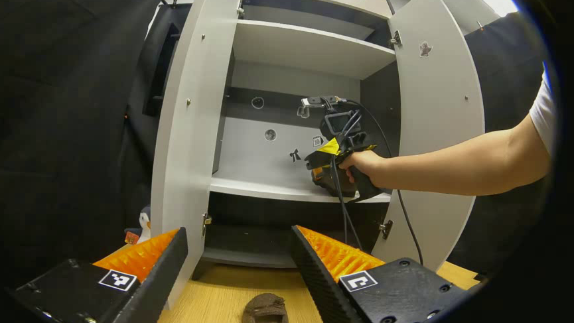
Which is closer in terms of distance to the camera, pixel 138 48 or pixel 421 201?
pixel 421 201

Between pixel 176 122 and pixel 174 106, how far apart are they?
1.8 cm

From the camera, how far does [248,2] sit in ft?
1.559

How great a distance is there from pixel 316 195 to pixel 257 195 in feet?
0.442

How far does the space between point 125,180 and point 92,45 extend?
68.6 cm

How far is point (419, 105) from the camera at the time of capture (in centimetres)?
42.2

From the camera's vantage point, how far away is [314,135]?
0.742m

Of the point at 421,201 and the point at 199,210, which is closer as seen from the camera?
the point at 199,210

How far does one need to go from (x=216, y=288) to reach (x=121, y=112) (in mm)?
855

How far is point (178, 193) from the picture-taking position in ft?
0.670

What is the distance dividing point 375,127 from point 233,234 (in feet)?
1.874

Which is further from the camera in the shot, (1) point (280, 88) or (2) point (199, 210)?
(1) point (280, 88)

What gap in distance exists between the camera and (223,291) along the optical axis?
0.429 m

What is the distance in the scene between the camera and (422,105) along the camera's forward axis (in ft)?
1.355

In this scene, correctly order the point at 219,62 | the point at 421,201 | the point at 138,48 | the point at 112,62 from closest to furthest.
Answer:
the point at 219,62 < the point at 421,201 < the point at 112,62 < the point at 138,48

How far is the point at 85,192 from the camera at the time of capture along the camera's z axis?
51.6 centimetres

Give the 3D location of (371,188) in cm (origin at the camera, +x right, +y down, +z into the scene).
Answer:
(15.8, 6.0, 37.2)

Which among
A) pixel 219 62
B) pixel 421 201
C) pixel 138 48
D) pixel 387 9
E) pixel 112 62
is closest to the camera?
pixel 219 62

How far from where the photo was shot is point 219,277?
1.594 feet

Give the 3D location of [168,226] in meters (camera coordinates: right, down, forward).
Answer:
(-0.115, 0.079, 0.182)

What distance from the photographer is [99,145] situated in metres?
0.579

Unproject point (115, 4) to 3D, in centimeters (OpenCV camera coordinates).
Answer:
(-68.5, -74.6, 41.4)

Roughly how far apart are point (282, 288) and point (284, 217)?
29.1 centimetres
